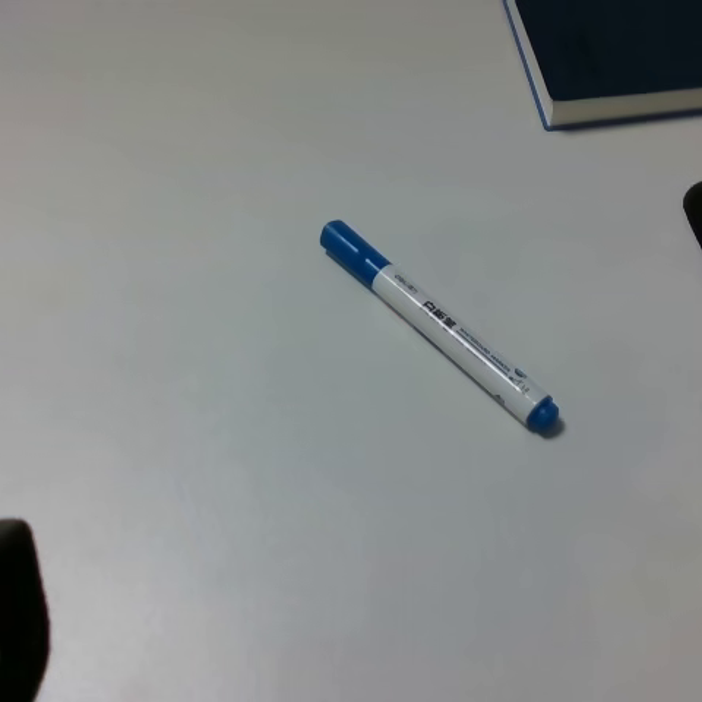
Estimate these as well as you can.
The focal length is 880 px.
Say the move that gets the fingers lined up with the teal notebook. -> Right: 6.3 inches and up: 1.5 inches
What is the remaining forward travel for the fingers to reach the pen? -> 10.1 inches
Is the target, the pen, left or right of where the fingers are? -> Right
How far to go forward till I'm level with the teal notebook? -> 16.0 inches
